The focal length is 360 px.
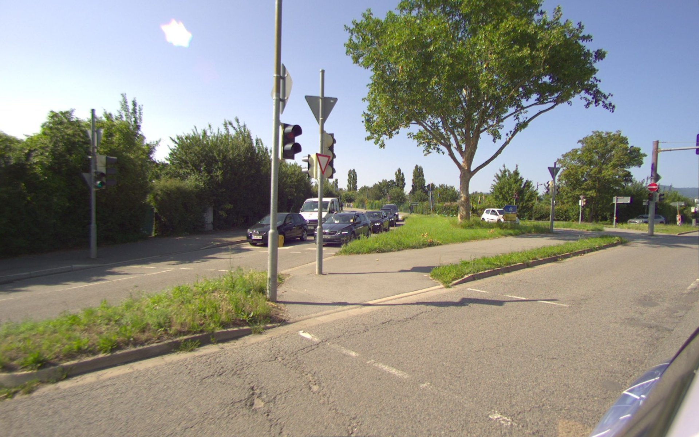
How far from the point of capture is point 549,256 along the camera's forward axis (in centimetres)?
1129

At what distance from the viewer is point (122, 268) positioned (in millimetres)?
10881

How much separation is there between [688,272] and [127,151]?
19.1 meters

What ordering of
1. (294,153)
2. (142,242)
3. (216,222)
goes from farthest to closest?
(216,222), (142,242), (294,153)

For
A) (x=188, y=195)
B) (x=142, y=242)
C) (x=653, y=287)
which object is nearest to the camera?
(x=653, y=287)

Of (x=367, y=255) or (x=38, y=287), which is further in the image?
(x=367, y=255)

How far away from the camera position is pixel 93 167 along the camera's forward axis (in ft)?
43.1

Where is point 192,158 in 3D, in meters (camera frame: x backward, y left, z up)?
(-20.45, 8.64, 3.04)

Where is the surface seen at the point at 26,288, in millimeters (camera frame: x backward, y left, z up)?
(-8149, 7184, -1619)

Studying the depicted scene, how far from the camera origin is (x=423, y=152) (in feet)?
95.5

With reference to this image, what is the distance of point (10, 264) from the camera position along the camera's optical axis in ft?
35.0

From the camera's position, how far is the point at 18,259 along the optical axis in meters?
11.4

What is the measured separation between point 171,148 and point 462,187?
58.9ft

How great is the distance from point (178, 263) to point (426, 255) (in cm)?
808

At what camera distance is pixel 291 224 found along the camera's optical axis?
17.1 meters

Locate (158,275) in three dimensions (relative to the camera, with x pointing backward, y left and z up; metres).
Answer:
(-9.40, 4.85, -1.54)

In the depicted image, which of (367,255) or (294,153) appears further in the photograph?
(367,255)

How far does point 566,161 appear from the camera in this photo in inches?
1976

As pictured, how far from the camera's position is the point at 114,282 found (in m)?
8.61

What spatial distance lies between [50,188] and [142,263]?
12.4 ft

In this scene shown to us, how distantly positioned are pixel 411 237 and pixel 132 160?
41.1 feet

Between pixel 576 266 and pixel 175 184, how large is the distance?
17.4 meters

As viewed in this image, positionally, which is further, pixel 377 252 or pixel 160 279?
pixel 377 252
